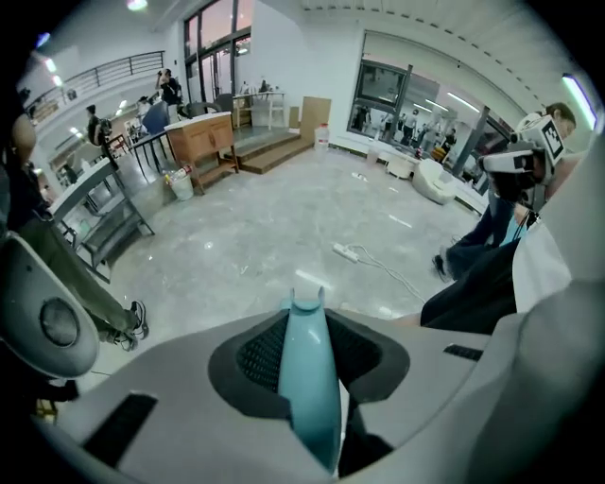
closest to cam between the spot at (290, 257) and the spot at (267, 144)? Answer: The spot at (290, 257).
Depth estimate for the spot at (251, 111), please. Measure in m. Roughly is fine. Answer: 2.6 metres.
Estimate the true distance between the spot at (267, 144) and the spot at (302, 154). Measure in m. Roughly is fine. Answer: 0.6 metres.
What's the camera depth reading for the spot at (255, 125) (m)? Roughly is fine. Answer: 2.8 metres.
Can you tell how far the spot at (241, 174) is from the camera (m)? Roughly is fine. Answer: 1.7 metres.
distance from camera to the spot at (302, 154) (m)? Roughly is fine. Answer: 2.3 metres.
What's the distance to the spot at (245, 204) from the camera position (m)? Roughly is fine. Answer: 1.3 metres.
